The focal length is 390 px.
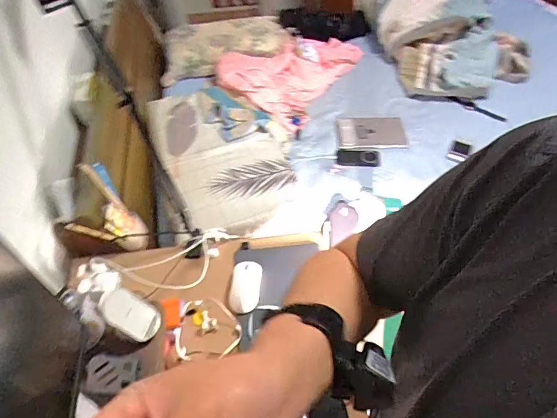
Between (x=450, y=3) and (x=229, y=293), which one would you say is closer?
(x=229, y=293)

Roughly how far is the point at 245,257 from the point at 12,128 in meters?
0.573

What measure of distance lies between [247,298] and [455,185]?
2.088 feet

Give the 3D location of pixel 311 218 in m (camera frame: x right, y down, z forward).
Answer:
(0.097, 0.027, 1.174)

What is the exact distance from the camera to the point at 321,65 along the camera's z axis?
5.288ft

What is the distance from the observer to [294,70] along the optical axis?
5.267 feet

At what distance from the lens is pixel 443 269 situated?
11.95 inches

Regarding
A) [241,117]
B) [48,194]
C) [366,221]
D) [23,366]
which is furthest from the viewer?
[241,117]

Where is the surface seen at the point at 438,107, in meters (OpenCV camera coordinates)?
(0.610, -0.387, 1.507)

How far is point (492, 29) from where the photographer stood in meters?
1.738

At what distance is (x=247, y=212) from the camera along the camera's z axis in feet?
3.576

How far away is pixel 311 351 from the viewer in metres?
0.281

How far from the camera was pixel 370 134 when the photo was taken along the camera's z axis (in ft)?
4.634

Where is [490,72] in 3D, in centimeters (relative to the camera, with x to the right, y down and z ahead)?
(83.0, -53.4, 154.0)

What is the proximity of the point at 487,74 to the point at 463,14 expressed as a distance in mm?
353

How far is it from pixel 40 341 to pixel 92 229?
25.0 centimetres

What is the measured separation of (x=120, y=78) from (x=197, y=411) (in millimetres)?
739

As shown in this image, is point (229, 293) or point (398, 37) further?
point (398, 37)

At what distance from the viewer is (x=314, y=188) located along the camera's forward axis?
121.5 cm

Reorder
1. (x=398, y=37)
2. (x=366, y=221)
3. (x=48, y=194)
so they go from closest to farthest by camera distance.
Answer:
(x=48, y=194) → (x=366, y=221) → (x=398, y=37)

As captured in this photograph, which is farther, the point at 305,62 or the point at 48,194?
the point at 305,62

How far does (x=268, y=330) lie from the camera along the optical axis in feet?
0.937

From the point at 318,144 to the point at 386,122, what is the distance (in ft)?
0.918
